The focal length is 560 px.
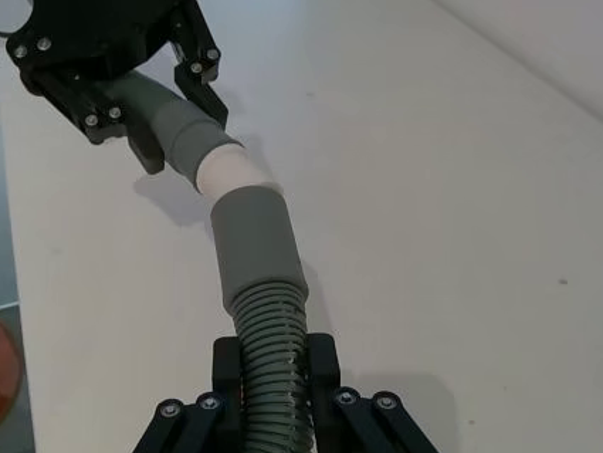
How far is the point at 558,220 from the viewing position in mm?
419

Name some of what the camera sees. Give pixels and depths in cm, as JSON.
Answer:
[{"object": "ribbed pipe", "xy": [261, 271], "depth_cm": 17.2}]

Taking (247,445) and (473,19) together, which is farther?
(473,19)

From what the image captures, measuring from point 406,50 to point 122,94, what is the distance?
0.40 m

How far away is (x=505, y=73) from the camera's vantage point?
0.55 metres

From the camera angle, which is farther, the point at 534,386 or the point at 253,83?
the point at 253,83

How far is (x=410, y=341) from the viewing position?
0.35 metres

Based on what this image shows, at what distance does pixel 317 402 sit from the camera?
15.1 cm

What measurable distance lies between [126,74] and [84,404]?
0.597 feet

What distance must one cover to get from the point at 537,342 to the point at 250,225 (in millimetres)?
243

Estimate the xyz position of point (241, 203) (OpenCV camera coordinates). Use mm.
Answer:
(-20, -8, 187)

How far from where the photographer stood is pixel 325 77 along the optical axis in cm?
54.4

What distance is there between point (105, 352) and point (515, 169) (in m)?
0.33

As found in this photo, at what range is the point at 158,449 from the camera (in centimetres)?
13.2

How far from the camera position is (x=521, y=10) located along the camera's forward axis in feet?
1.98

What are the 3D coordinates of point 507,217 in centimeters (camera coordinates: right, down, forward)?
(14.8, -0.6, 41.7)

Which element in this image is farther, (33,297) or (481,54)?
(481,54)

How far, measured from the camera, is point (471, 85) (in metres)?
0.53
